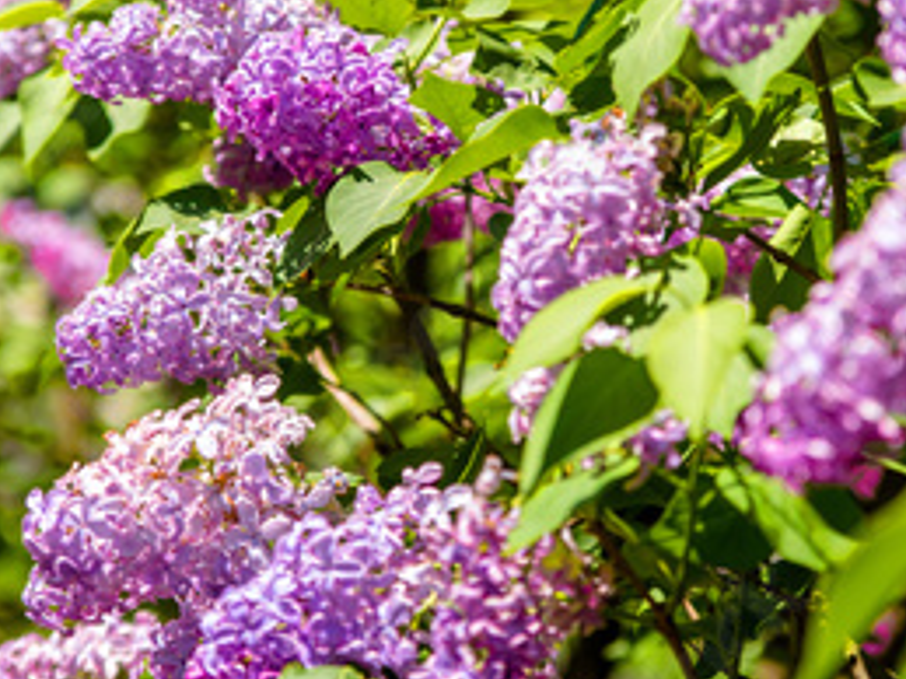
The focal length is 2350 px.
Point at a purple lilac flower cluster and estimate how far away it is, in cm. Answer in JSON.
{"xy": [285, 586], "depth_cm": 77.3}
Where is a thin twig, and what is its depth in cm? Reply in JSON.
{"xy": [830, 138], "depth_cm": 75.7}
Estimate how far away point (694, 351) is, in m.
0.65
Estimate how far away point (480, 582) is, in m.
0.75
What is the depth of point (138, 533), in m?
0.83
